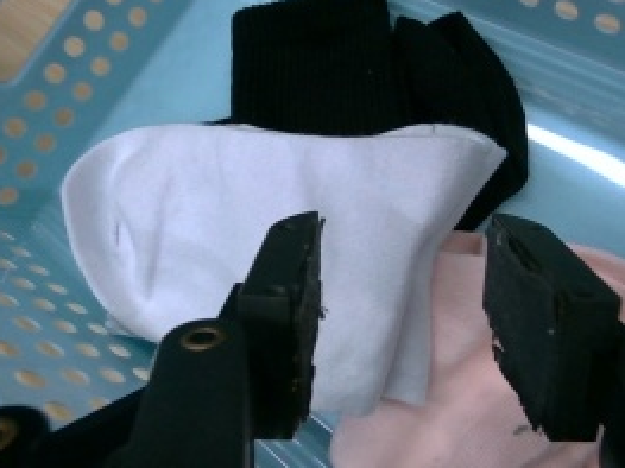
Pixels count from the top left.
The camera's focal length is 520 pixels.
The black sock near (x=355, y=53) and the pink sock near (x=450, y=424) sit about fourteen centimetres from each other.
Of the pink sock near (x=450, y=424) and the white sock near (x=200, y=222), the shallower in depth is the pink sock.
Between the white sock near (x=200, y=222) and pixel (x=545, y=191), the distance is thirteen centimetres.
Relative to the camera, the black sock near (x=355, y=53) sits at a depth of twenty centimetres.
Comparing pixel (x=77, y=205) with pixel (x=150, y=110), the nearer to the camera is pixel (x=77, y=205).
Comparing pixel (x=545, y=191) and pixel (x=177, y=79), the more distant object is pixel (x=177, y=79).
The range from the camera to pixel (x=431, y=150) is sixteen centimetres.
